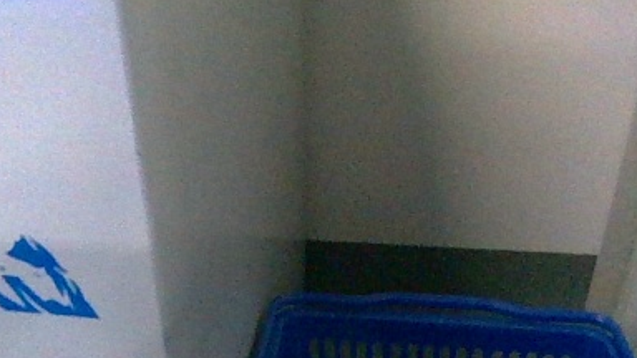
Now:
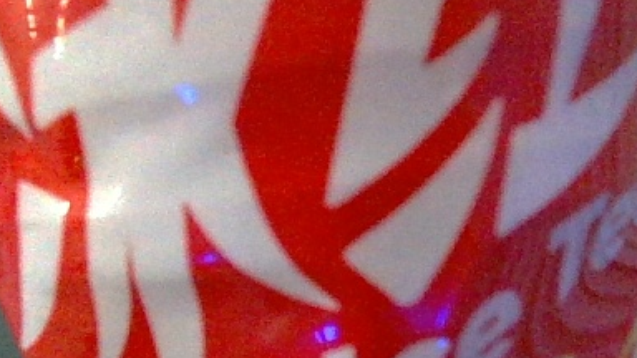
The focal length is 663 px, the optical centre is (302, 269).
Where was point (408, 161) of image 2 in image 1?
out of view
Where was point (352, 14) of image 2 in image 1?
out of view
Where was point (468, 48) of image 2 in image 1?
out of view
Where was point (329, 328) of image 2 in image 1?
out of view
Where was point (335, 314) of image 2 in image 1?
out of view
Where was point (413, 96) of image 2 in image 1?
out of view
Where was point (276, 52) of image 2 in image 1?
out of view
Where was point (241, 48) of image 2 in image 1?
out of view
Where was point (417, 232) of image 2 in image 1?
out of view
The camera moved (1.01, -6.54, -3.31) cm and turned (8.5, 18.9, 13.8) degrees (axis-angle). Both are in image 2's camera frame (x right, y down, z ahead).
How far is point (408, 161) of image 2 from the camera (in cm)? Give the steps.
Match in image 1: out of view, so can't triangulate
Estimated depth ~ 5.4 cm
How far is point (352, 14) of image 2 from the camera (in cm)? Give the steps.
Match in image 1: out of view, so can't triangulate
Estimated depth ~ 5.0 cm
